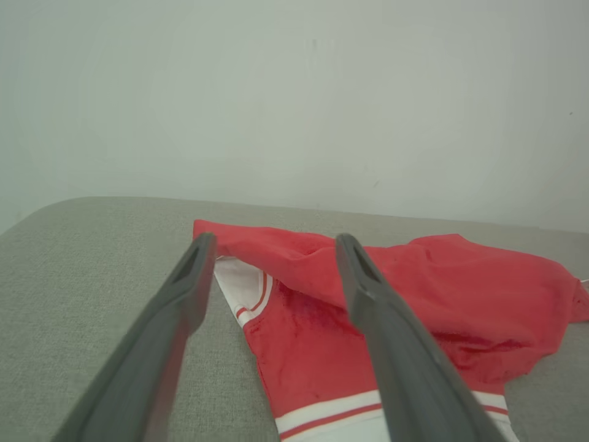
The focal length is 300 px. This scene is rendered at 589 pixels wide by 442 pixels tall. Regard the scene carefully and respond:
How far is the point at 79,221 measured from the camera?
1.210 ft

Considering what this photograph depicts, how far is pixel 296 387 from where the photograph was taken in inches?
7.93

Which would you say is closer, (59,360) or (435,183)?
(59,360)

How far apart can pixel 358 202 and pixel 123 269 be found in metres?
0.531

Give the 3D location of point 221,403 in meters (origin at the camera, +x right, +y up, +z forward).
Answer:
(-0.049, -0.125, 0.193)

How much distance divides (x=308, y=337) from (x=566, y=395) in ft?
0.699

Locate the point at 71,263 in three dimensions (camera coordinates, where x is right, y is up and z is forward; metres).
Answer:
(-0.237, -0.044, 0.290)

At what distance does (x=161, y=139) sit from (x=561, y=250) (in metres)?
0.721

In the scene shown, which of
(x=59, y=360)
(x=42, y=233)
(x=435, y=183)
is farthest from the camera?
(x=435, y=183)

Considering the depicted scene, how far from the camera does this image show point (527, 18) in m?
0.578

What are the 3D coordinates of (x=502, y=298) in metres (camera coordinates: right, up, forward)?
(0.201, -0.075, 0.298)

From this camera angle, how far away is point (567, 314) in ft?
0.940

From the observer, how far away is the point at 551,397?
0.779 feet

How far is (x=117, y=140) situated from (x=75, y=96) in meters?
0.105

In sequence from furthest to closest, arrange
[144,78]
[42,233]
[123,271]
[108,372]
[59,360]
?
1. [144,78]
2. [42,233]
3. [123,271]
4. [59,360]
5. [108,372]

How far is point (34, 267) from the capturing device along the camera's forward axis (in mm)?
279

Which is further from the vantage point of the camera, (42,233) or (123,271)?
(42,233)

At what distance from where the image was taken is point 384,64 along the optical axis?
0.583 m

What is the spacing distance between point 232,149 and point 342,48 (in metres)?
0.276

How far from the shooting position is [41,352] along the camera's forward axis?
19.9 cm

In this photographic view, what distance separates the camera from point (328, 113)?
608mm

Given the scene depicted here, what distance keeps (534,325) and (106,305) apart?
384mm
